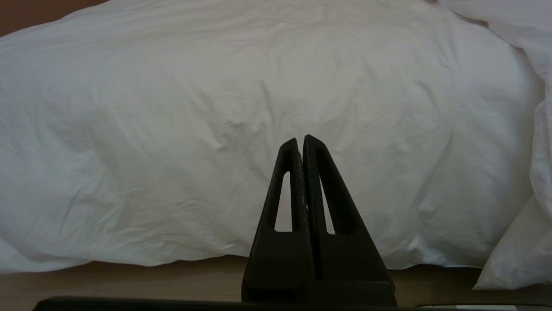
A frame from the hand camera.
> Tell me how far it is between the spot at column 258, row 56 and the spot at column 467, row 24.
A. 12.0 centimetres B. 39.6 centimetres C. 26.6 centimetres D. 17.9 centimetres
B.
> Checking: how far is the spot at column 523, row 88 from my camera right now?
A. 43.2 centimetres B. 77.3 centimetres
A.
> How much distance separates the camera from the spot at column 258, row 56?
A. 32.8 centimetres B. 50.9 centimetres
B.
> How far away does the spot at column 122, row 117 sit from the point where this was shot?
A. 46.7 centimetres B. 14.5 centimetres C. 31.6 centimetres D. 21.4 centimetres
A.
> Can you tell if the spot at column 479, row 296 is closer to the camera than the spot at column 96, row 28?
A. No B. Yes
B.
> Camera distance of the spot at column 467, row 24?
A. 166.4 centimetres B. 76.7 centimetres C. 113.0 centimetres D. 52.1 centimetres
D.
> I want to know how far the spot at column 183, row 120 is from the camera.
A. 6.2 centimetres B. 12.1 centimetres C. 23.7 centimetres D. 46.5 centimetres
D.
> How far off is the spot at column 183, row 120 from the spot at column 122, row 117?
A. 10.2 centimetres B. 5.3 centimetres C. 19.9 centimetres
A.
